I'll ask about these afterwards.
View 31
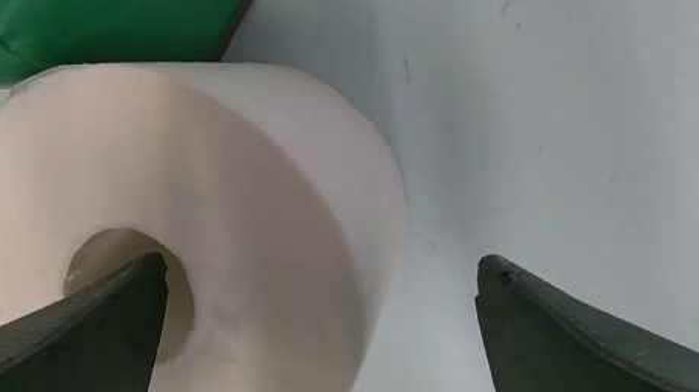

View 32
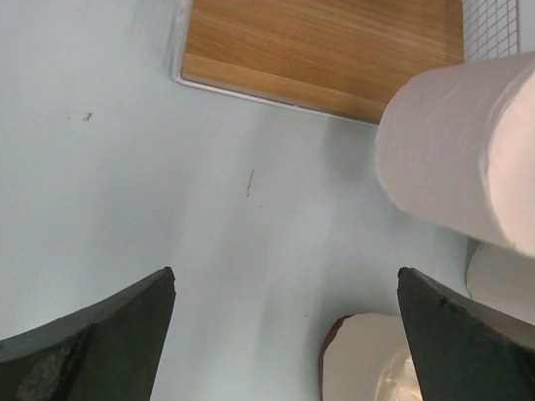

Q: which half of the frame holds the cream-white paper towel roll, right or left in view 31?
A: left
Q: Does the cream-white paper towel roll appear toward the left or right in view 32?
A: right
